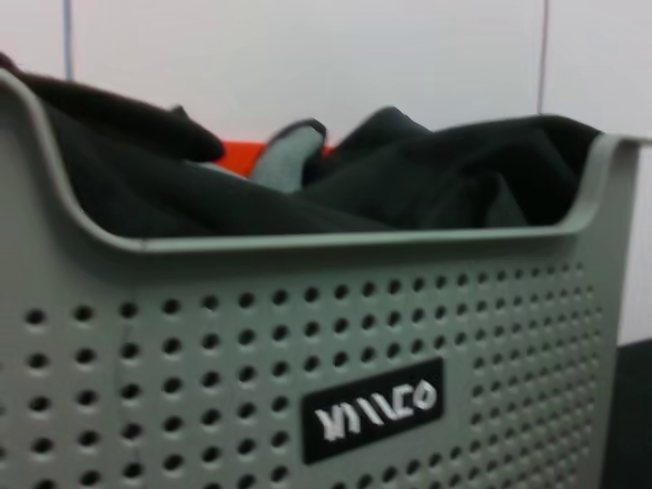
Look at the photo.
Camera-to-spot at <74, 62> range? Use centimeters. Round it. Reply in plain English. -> Close to 41 cm.
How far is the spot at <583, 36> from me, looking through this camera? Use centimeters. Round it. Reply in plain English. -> Looks like 56 cm.
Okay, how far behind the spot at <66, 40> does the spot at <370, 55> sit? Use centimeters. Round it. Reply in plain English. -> by 7 cm
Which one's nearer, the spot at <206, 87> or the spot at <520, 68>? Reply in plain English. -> Looks like the spot at <206, 87>.
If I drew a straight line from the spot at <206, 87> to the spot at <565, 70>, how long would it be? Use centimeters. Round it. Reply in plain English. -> Straight line: 32 cm.
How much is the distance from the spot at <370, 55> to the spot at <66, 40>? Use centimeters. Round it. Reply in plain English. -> It's about 22 cm.
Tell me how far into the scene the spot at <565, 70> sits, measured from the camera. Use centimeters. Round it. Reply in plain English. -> Maybe 55 cm.
